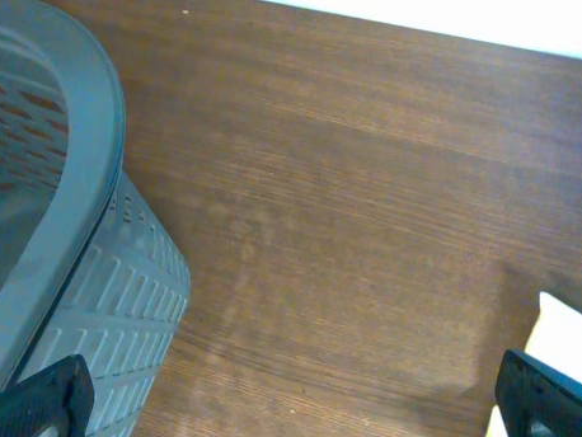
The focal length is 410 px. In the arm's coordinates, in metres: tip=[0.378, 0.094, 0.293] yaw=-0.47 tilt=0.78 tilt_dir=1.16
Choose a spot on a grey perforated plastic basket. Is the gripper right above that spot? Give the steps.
Grey perforated plastic basket: pixel (40, 272)
Going straight down, the gripper lands at: (315, 369)
Offset right in the picture ≈ -0.083 m
Offset up in the picture ≈ 0.029 m
Picture right, in the arm's axes = (cos(yaw), sin(yaw)) = (cos(-0.47), sin(-0.47)) = (0.892, -0.453)
Picture up, in the arm's axes = (-sin(yaw), cos(yaw)) = (0.453, 0.892)
Move = offset right × picture right + offset up × picture up = -0.083 × (0.892, -0.453) + 0.029 × (0.453, 0.892) = (-0.061, 0.063) m
Goal = tip + move = (0.378, 0.094) + (-0.061, 0.063) = (0.317, 0.157) m
Distance to move = √((-0.061)² + 0.063²) = 0.088 m
Lined up (within 0.02 m)? 0.088 ≥ 0.02, so no
